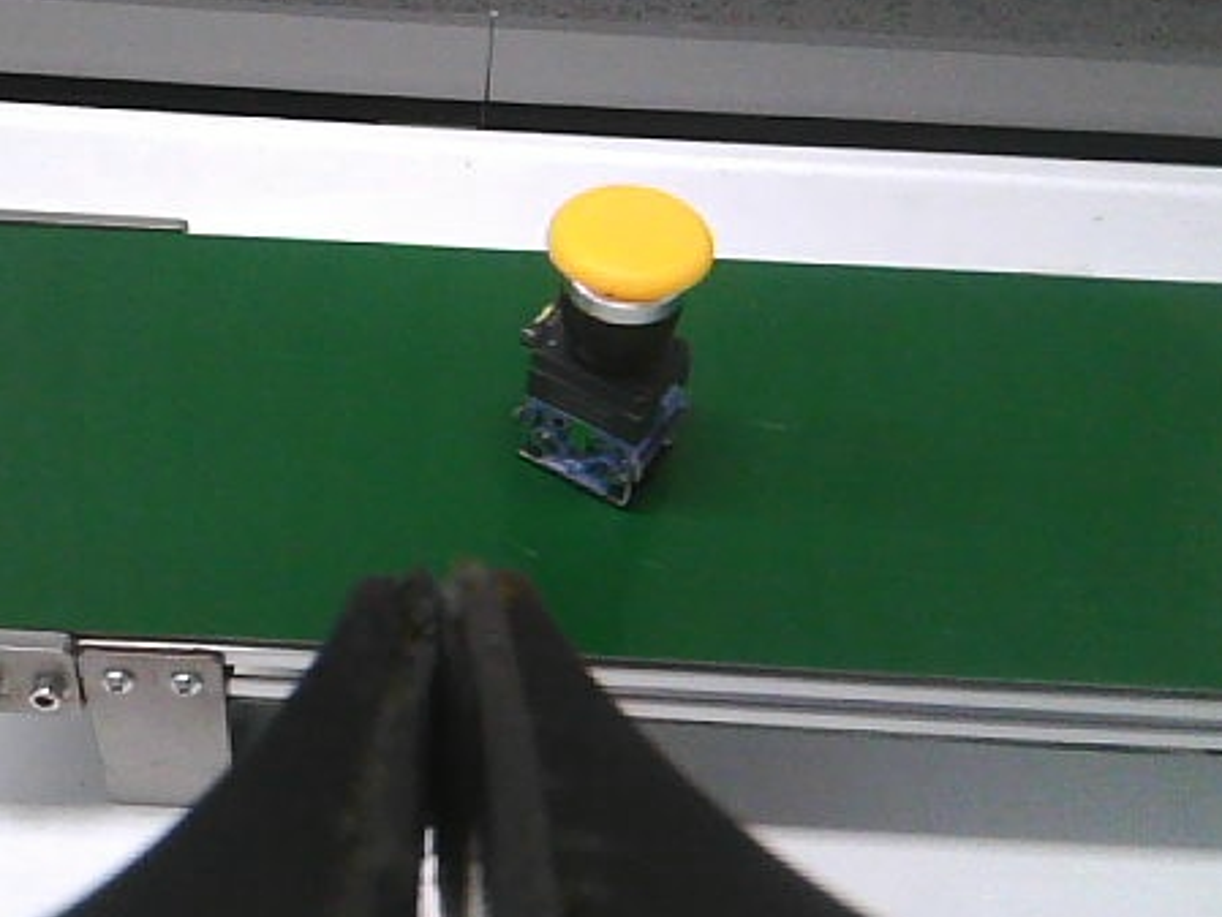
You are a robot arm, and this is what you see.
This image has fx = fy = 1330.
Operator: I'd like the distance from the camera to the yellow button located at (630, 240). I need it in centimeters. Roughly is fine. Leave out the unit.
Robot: 31
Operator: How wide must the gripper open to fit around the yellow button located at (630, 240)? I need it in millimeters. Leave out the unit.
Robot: 38
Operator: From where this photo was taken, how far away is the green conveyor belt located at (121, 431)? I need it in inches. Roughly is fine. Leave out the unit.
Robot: 13
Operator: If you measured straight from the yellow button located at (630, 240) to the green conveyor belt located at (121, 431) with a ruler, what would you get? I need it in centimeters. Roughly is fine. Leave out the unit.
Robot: 14
